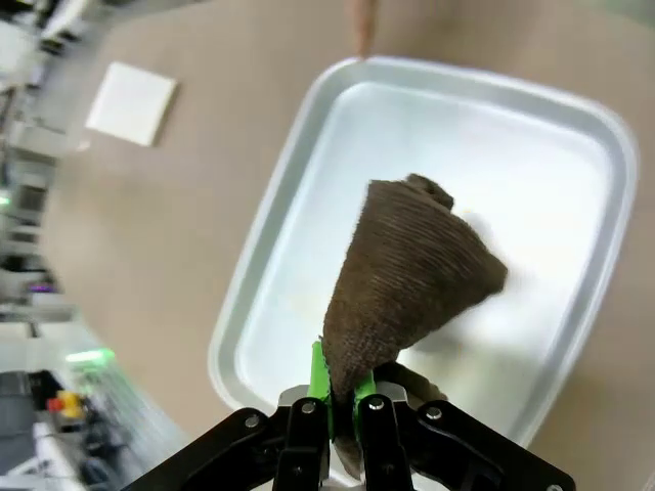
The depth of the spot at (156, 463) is 64.8 cm.
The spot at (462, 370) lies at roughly 27.7 cm from the camera.
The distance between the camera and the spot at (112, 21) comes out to 284.2 cm.
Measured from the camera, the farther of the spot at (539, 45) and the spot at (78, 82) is the spot at (78, 82).
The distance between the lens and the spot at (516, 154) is 27.1 cm.
